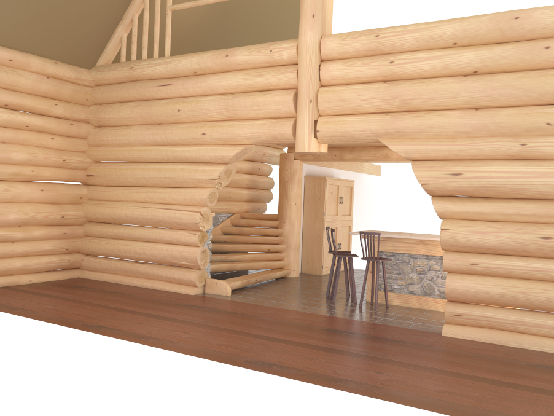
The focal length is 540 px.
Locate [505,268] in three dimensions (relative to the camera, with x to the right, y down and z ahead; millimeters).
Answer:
(3051, 814, 7337)

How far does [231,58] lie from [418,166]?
154 inches

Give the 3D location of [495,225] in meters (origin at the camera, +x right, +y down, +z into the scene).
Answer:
(2.96, 0.24, 7.43)

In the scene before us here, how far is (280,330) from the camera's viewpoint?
753 cm

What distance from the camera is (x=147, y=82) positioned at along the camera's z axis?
10.7 metres

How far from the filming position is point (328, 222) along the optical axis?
44.2 ft

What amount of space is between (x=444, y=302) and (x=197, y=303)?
4215 mm

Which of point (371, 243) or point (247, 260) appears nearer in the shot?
point (371, 243)

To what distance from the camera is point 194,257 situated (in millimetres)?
9931

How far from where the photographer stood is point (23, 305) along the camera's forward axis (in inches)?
333

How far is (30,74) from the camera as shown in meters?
10.2

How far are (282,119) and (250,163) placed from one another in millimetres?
4553

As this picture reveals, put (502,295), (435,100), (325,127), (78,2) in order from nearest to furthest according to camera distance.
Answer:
(502,295) → (435,100) → (325,127) → (78,2)

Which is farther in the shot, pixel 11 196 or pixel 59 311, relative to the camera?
pixel 11 196

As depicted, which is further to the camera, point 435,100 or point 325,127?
point 325,127

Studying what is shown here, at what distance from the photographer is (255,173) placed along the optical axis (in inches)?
548

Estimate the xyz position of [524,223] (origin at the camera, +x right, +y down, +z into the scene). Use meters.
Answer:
(3.30, 0.21, 7.32)

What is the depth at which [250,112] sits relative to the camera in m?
9.44

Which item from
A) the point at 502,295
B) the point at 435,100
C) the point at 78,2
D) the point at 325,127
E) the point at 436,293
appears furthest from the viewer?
the point at 78,2

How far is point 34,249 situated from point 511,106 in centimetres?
876

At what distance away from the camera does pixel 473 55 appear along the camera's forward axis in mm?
7619

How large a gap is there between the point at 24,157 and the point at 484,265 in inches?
324

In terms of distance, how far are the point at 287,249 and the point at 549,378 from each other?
7.43 meters
